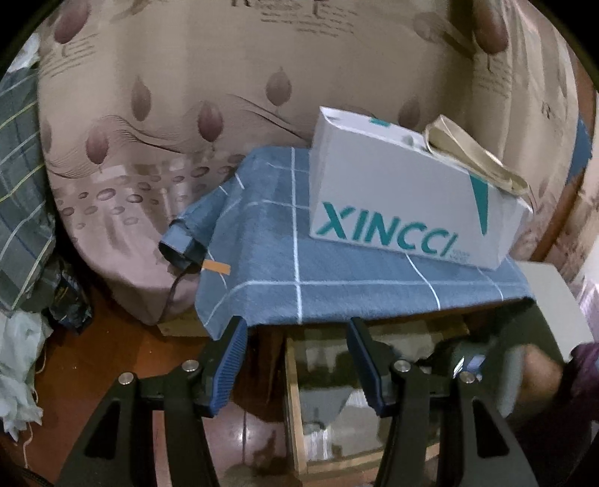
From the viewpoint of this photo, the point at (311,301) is 0.17 meters away.
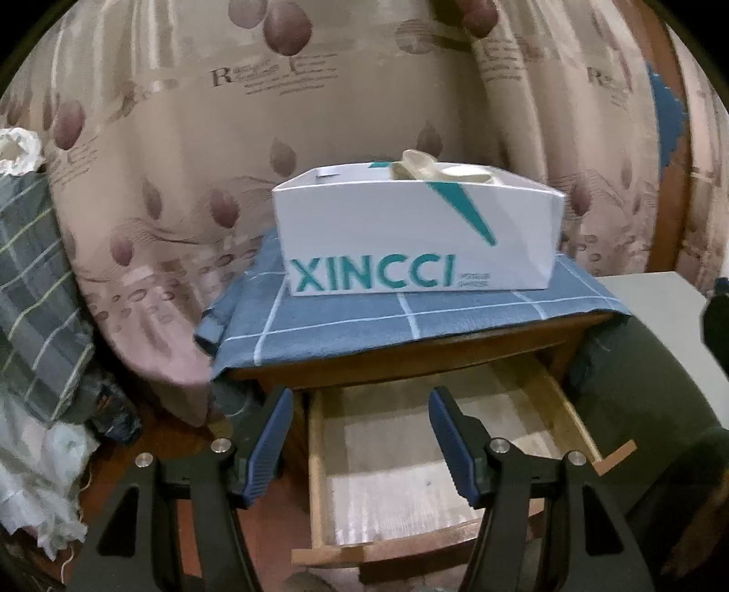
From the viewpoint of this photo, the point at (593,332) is 0.30 meters away.
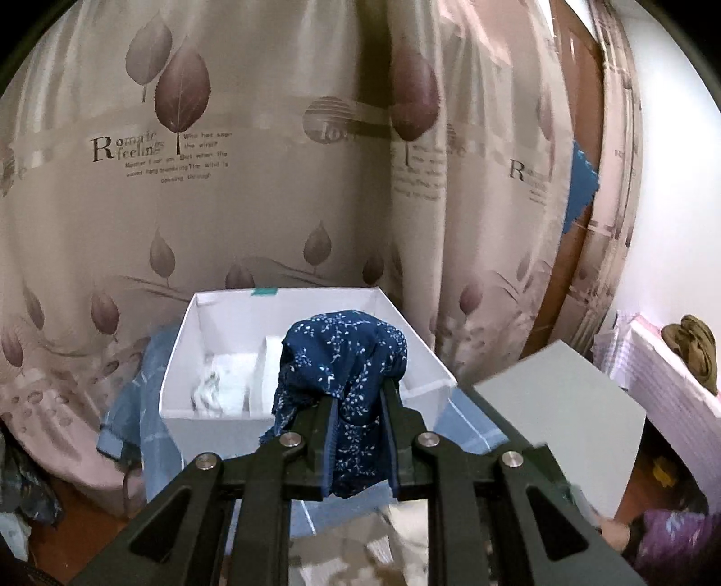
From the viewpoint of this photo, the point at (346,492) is 0.10 meters away.
